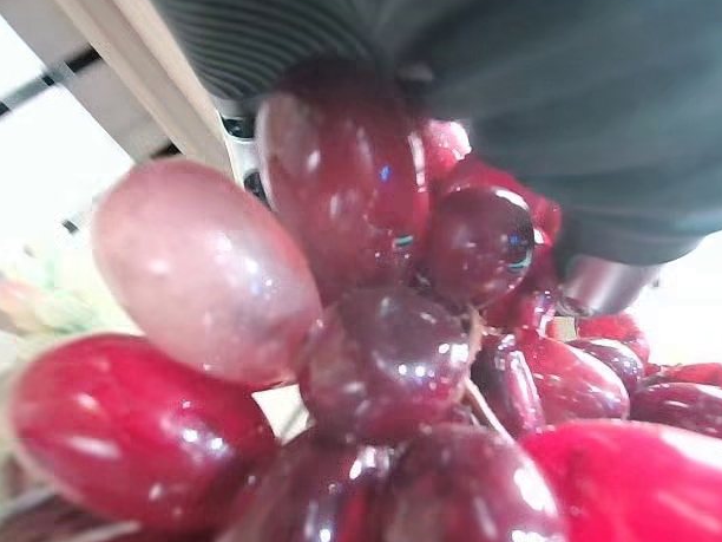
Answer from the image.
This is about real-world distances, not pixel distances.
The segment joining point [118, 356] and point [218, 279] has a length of 1.0 inches.
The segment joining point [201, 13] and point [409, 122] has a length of 1.6 inches.
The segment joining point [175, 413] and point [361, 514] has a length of 1.5 inches.
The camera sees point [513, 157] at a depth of 2.8 inches.
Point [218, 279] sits 2.5 inches from the camera.
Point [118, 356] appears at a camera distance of 2.8 inches.
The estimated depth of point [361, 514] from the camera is 2.4 inches.
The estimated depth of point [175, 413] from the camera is 2.6 inches.
